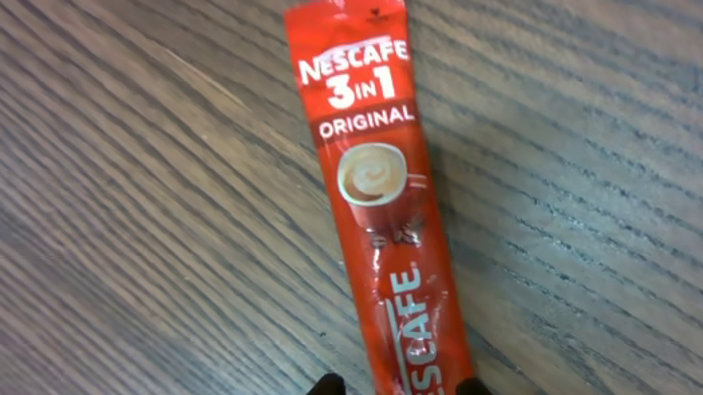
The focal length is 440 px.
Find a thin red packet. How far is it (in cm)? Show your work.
Position in the image: (351, 60)
Edges: (343, 250), (442, 231)
Size in pixels = √((442 - 343)² + (250 - 231)²) = 101 px
Actual size ≈ 2.6 cm
Distance from the camera = focal length · actual size / size in pixels = 440 · 2.6 / 101 = 11.3 cm
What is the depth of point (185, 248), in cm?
13.2
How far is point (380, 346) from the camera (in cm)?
10.9
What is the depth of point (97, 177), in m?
0.135
